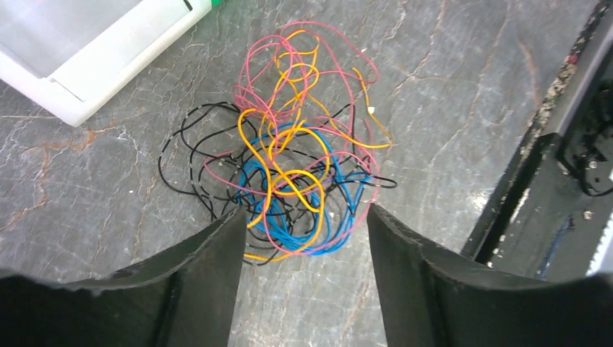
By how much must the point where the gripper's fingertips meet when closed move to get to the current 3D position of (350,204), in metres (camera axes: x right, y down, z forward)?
(0.035, 0.006, 0.109)

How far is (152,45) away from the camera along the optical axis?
0.641ft

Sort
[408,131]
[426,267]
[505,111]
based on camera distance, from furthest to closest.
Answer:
[505,111] > [408,131] > [426,267]

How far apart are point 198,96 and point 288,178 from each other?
0.092m

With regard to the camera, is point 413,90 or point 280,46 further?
point 413,90

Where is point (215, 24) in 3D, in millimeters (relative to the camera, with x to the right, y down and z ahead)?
(-75, -117, 242)

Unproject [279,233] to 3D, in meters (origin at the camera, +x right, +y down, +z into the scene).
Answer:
(-0.024, 0.044, 0.232)

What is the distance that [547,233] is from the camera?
32.2 centimetres

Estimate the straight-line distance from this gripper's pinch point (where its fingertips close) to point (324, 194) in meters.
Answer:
0.096

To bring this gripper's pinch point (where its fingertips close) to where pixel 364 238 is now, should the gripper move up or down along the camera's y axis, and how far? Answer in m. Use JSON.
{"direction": "down", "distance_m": 0.036}

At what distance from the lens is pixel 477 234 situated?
0.301 meters

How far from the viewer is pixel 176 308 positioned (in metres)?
0.072

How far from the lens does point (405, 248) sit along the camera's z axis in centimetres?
9.4

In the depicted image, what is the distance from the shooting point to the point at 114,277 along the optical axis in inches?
2.82

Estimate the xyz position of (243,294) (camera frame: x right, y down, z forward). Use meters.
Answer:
(-0.050, 0.090, 0.230)

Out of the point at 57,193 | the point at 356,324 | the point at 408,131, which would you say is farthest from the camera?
the point at 408,131

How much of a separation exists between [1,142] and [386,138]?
10.84 inches

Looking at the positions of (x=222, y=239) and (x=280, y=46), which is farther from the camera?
(x=280, y=46)

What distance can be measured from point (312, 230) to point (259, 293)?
2.40 inches

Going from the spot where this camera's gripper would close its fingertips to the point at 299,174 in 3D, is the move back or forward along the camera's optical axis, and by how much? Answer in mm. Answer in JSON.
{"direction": "forward", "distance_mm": 97}

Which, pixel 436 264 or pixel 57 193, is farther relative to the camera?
pixel 57 193

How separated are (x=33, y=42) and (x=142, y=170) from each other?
4.19 inches

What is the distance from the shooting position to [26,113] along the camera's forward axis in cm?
20.0

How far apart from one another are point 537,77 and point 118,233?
430 millimetres

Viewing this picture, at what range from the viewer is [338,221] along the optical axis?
0.844 ft

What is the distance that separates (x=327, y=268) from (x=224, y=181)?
0.107 meters

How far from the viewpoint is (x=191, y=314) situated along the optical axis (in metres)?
0.080
